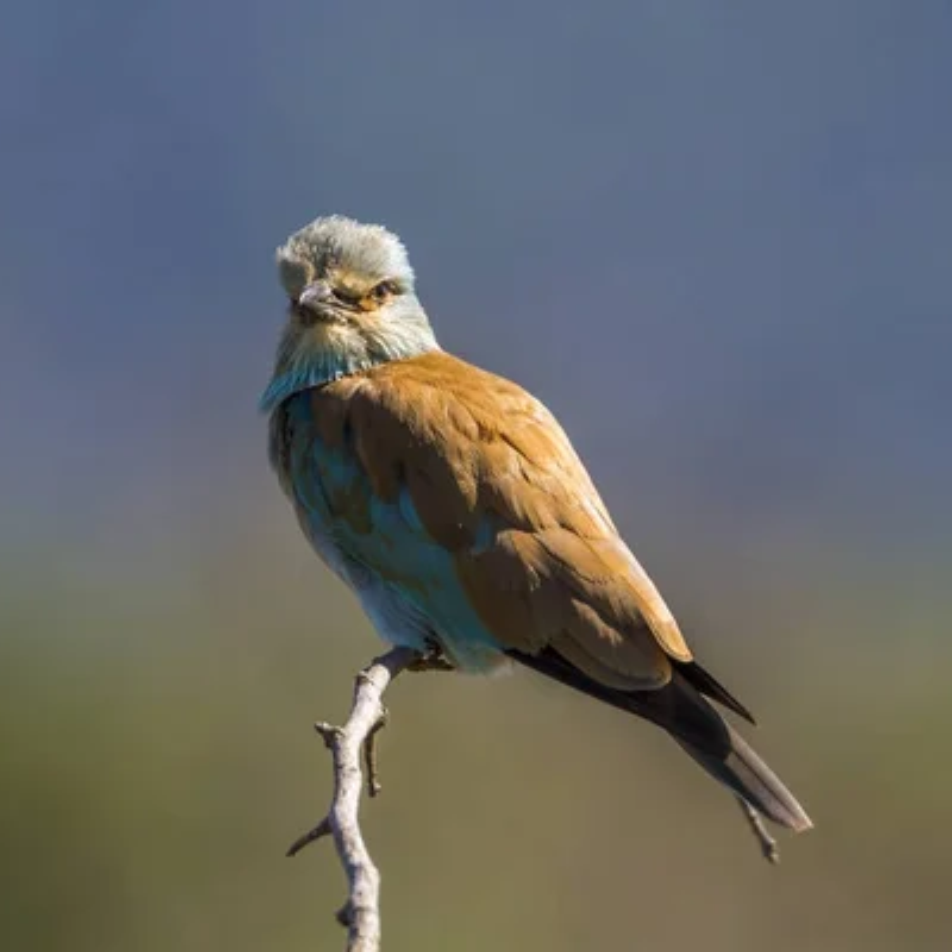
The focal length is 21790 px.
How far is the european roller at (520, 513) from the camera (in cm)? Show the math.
Edge pixels: (292, 235), (763, 837)
Real size ≈ 26.4 cm
Size in the image = √((763 - 292)² + (837 - 235)²) = 764 px
Distance from the camera = focal length · real size / size in the image = 21790 · 26.4 / 764 = 753.0 cm
